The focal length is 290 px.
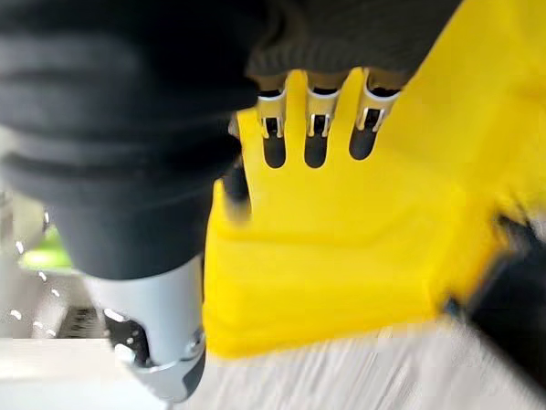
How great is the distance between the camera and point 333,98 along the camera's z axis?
130 mm

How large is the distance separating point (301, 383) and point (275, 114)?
1.05 metres

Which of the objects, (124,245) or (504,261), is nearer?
(124,245)

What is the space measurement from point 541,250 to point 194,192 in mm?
261

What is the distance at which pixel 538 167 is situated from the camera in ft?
0.71

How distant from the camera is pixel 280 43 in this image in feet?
0.21

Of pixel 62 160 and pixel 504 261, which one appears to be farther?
pixel 504 261

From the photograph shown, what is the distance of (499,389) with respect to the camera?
0.51 metres

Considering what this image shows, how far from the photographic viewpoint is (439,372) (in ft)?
2.00

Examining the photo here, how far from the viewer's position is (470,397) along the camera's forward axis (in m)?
0.55

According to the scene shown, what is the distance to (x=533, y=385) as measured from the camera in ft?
0.66

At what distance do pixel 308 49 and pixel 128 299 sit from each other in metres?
0.07

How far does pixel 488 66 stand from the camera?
201 millimetres

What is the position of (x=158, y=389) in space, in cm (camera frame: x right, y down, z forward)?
(-3.9, 6.3, 9.3)

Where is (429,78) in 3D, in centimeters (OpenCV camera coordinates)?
(9.9, -8.0, 19.1)

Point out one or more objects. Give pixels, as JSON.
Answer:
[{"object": "yellow lid", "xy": [349, 225]}]

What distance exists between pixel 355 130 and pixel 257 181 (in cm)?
7.6
